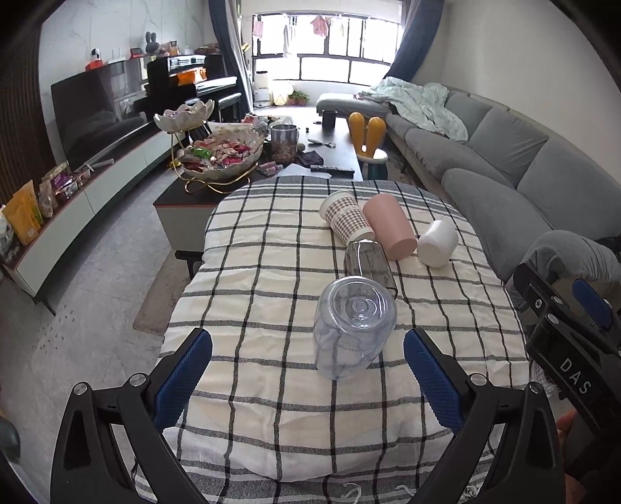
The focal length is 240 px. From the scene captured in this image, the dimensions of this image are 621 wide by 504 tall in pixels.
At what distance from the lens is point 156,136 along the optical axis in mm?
1474

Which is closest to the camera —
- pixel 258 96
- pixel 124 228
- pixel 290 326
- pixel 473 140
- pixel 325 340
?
pixel 325 340

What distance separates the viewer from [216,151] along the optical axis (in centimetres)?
69.3

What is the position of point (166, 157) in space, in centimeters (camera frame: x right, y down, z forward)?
(-130.0, -97.2, 176.0)

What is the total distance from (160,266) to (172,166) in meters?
1.35

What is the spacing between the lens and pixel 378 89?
2.28 metres

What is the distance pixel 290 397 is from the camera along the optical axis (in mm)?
238

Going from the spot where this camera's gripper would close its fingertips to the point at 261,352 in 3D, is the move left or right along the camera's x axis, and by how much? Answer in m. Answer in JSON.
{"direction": "left", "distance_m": 0.057}

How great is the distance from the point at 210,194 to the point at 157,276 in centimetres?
56.1

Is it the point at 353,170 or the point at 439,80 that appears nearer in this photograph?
the point at 353,170

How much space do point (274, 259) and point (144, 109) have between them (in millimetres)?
2507

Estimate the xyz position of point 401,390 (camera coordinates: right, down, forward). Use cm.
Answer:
(11.3, 15.3, 24.1)

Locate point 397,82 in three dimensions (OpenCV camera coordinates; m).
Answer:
(1.044, -2.114, 2.038)

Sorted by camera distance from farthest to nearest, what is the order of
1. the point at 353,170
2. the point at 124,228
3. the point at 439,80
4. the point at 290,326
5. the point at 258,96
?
the point at 258,96 → the point at 439,80 → the point at 124,228 → the point at 353,170 → the point at 290,326

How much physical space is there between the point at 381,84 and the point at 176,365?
10.866 feet

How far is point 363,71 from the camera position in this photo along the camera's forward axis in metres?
3.33

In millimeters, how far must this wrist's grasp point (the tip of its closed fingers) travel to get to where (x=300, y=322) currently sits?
182

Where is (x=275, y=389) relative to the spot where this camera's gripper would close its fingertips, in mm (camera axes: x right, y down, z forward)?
(-37, 109, 112)

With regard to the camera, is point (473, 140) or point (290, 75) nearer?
point (473, 140)

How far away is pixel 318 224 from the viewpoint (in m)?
0.45

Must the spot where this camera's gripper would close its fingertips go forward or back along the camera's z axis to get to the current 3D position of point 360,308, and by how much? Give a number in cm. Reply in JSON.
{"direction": "forward", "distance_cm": 5.4}

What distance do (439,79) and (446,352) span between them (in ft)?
11.75

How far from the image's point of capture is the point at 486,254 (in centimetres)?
70.6

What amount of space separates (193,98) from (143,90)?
594mm

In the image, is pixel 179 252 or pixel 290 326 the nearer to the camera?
pixel 290 326

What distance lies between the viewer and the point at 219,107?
6.714 feet

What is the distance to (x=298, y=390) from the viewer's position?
9.58 inches
